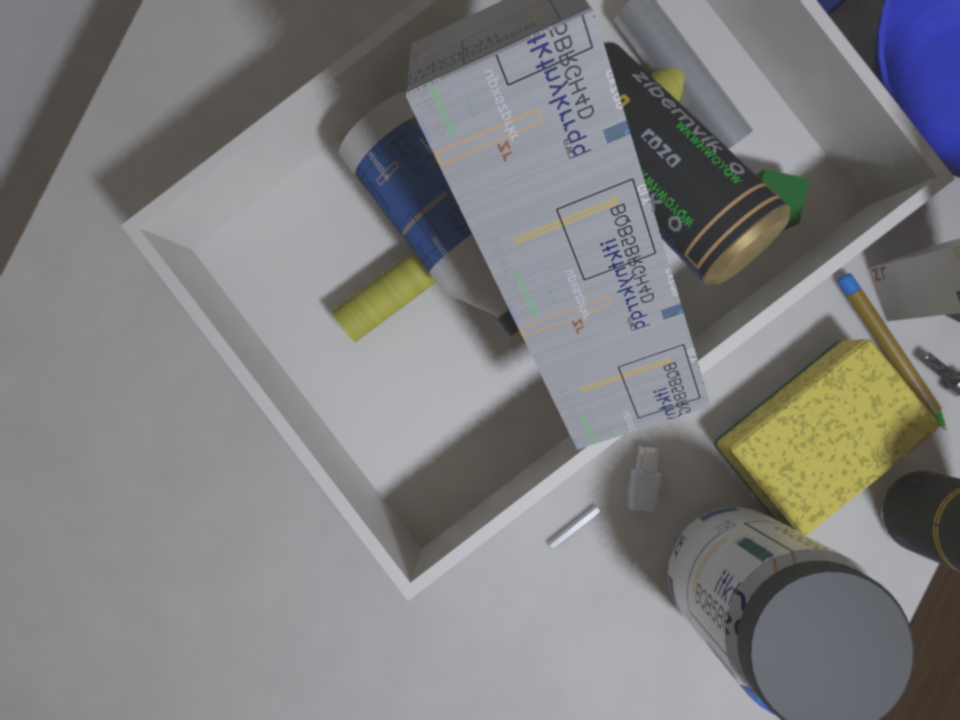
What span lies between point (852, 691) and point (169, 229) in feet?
1.421

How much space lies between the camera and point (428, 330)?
0.461m

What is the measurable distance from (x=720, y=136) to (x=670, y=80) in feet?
0.152

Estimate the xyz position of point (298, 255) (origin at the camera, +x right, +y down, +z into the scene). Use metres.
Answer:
(-0.118, -0.068, 0.461)

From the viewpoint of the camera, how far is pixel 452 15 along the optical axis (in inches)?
16.53

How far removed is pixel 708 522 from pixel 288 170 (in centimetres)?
34.7

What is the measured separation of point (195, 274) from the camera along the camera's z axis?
428mm

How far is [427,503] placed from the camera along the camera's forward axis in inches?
18.09

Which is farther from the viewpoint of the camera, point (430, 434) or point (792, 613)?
point (430, 434)

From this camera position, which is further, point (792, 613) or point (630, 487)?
point (630, 487)

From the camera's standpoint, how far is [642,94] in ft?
1.156

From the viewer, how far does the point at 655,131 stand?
346 mm

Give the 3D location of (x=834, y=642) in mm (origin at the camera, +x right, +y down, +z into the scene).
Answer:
(165, 132, 329)

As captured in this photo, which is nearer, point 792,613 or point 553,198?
point 553,198

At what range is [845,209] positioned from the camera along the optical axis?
461 millimetres

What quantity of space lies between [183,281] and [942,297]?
42.9 cm

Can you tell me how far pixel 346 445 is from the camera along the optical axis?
0.460 metres
